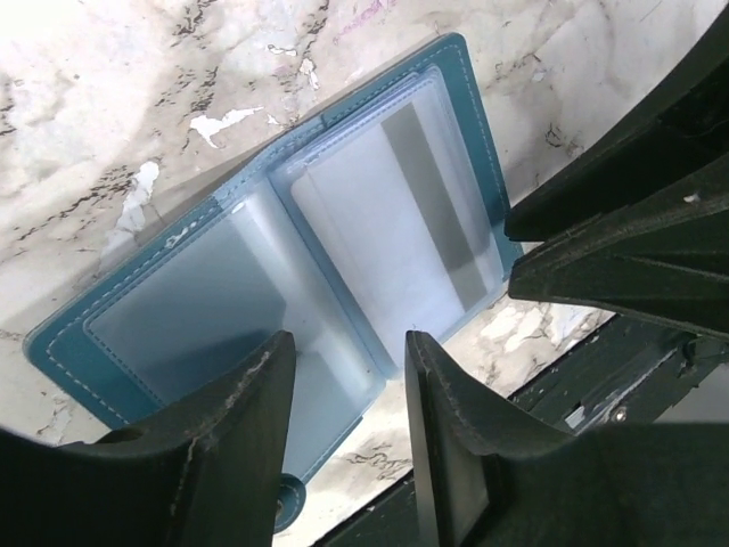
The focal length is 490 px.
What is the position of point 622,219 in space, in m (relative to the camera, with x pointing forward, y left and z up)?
(0.140, -0.074, 0.016)

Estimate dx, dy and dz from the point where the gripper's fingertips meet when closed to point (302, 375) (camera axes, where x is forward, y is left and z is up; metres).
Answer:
(0.015, 0.017, -0.013)

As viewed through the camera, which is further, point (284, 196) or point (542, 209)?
point (542, 209)

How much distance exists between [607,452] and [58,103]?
0.443 feet

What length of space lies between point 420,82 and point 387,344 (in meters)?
0.091

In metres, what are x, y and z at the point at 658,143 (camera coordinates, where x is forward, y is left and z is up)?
(0.152, -0.093, 0.041)

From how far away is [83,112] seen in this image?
0.122 meters

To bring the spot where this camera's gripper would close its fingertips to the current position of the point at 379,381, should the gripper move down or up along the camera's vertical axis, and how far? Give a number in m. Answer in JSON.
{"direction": "down", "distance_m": 0.021}

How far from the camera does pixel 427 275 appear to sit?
181 mm

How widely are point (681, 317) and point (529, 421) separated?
0.105m

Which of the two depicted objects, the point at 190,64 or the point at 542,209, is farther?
the point at 542,209

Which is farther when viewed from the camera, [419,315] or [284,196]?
[419,315]

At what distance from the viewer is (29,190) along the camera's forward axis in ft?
0.398

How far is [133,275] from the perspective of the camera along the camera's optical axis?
122 millimetres

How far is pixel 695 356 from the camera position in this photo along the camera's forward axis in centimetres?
34.9

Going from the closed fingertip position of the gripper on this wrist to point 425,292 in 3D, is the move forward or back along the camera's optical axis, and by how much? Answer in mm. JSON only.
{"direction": "forward", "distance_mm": 34}

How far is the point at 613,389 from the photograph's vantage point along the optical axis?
31.5 centimetres

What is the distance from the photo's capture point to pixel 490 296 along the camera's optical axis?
0.663 ft

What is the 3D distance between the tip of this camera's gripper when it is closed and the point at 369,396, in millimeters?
48

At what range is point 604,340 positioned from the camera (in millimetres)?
291

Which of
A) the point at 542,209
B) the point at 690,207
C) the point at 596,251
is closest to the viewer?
the point at 690,207

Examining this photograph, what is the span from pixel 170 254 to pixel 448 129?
0.097 meters

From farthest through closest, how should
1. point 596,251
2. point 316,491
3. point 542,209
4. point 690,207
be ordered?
1. point 316,491
2. point 542,209
3. point 596,251
4. point 690,207

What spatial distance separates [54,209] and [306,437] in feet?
0.342

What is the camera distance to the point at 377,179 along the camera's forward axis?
15.7 centimetres

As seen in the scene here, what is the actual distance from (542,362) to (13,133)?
0.245 metres

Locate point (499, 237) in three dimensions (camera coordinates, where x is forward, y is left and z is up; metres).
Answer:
(0.199, -0.055, 0.014)
